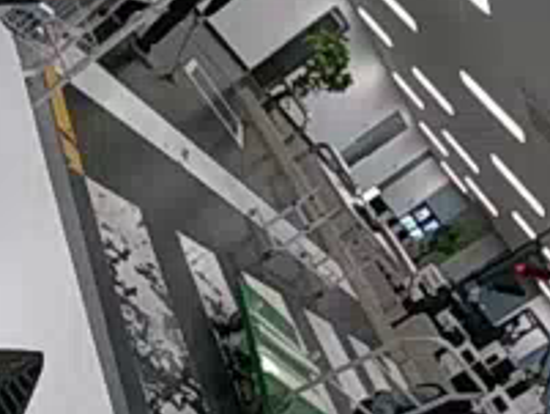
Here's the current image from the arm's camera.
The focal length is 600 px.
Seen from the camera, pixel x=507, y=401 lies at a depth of 8.5m.
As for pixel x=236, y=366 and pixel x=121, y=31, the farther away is pixel x=236, y=366.
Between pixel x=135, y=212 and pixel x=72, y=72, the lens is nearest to pixel x=72, y=72.
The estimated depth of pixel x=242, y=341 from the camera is 3.2m.
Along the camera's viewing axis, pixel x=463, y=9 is 6.2m out.
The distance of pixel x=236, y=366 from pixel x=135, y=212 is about 0.9m.
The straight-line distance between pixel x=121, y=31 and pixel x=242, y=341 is 2.1m.
